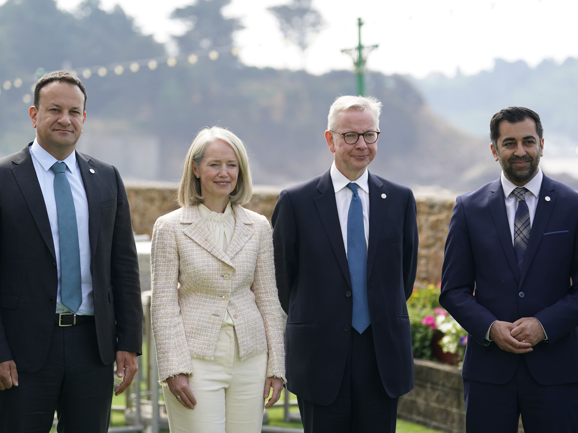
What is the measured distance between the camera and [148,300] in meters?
8.62

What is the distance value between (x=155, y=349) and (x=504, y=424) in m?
2.48

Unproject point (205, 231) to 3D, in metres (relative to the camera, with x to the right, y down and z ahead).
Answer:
(-0.34, 0.06, 5.44)

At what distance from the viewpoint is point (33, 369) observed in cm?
523

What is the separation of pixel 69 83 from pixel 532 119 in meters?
1.98

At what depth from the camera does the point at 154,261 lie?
539 centimetres

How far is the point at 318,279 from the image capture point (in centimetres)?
583

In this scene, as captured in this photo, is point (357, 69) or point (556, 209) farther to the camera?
point (357, 69)

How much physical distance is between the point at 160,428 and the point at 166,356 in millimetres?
4585

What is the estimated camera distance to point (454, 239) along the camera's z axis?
5.97 meters

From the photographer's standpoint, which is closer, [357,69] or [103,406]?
[103,406]

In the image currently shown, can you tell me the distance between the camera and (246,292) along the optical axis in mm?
5582

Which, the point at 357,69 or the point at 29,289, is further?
the point at 357,69

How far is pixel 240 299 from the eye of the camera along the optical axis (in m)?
5.49

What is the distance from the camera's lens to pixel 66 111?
5.50 metres

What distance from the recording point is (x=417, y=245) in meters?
6.47

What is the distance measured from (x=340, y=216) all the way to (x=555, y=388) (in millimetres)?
1209

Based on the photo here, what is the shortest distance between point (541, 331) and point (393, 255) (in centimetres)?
76

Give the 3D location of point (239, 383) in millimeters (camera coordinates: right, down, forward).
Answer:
(-196, 663, 5304)

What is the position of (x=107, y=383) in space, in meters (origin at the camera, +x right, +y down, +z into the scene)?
(-0.76, 0.70, 5.59)

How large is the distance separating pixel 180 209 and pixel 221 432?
3.16 ft
